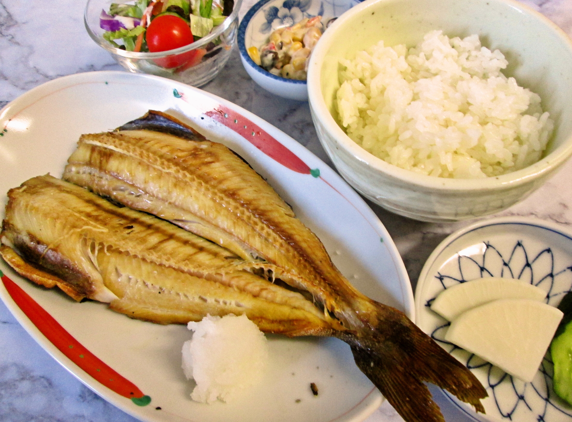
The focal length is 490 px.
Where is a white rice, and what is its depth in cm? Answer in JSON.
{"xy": [441, 108], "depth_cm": 22.7}
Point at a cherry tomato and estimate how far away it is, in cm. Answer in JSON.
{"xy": [169, 38], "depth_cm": 28.8}
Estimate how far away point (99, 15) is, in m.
0.319
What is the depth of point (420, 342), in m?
0.198
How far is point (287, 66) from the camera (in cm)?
28.2
